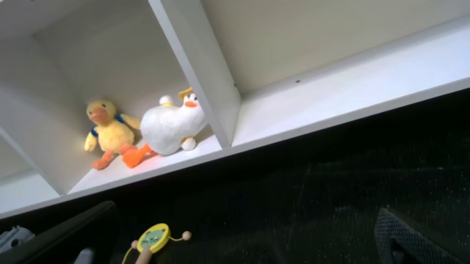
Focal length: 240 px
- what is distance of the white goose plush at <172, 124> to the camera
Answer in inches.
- 13.6 in
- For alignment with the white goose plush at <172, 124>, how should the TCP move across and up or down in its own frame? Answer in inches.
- left: 3.7 in and down: 2.9 in
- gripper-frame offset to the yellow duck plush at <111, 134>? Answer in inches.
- left: 9.2 in, down: 5.4 in and forward: 12.6 in
